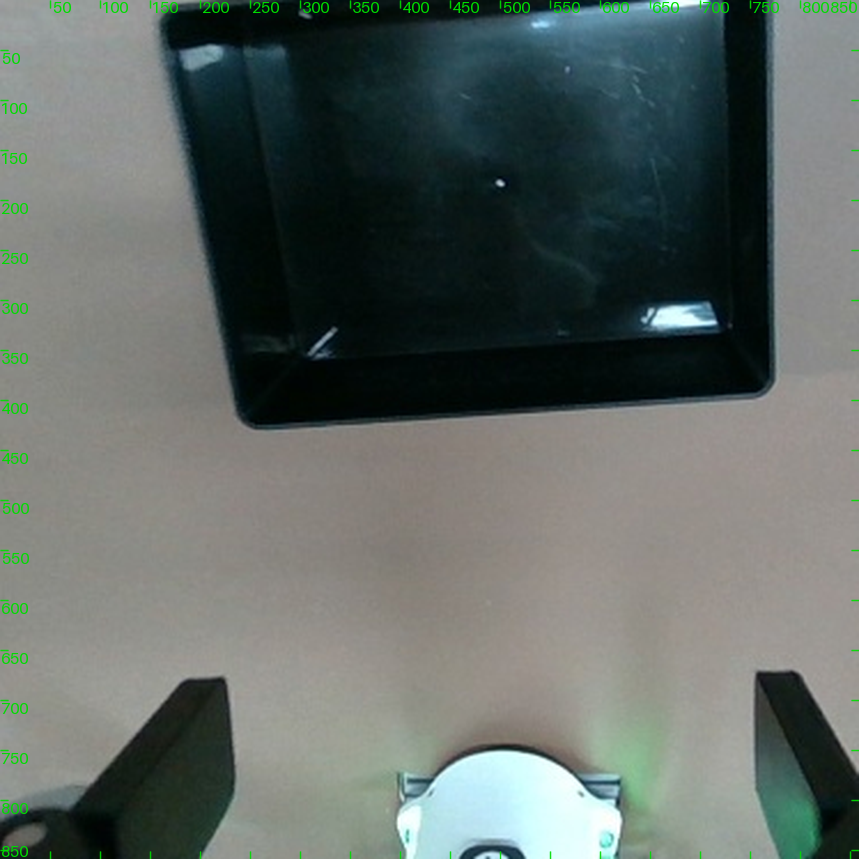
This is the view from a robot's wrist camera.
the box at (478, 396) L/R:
left
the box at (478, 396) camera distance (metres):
0.549
